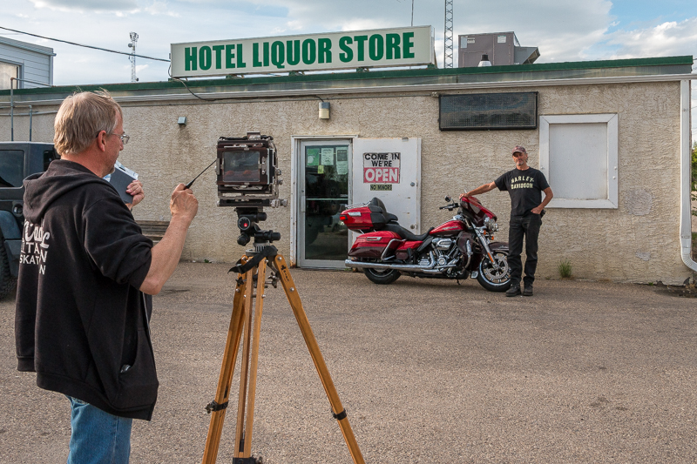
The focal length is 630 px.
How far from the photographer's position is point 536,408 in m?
4.04

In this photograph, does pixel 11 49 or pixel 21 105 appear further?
pixel 11 49

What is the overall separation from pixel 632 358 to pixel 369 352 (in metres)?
2.18

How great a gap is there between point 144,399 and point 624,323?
5.76 m

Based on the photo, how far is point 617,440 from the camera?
3543mm

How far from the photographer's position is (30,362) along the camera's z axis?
6.76 ft

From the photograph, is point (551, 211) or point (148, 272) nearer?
point (148, 272)

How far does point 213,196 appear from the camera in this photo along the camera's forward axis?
11047 millimetres

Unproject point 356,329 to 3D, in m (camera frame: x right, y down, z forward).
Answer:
(0.08, 0.96, 6.22)

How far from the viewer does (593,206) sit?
9.45m

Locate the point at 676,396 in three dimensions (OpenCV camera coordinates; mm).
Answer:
(2222, 1115, 4266)

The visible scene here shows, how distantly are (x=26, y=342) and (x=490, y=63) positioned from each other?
12.4 meters

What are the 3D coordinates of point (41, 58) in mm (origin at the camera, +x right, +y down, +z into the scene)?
(-10080, -5691, 20672)

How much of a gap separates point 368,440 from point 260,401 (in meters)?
0.93

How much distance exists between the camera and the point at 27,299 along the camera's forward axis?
206 centimetres

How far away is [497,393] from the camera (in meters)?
4.34

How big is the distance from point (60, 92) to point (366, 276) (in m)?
6.97

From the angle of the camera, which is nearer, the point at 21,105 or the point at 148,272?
the point at 148,272

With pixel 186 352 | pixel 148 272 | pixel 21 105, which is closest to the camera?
pixel 148 272

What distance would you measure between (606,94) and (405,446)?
7.64 meters

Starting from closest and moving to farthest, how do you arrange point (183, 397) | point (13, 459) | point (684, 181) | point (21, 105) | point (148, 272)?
point (148, 272), point (13, 459), point (183, 397), point (684, 181), point (21, 105)

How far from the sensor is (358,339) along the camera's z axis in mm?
5832

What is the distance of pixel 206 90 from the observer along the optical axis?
11.1m
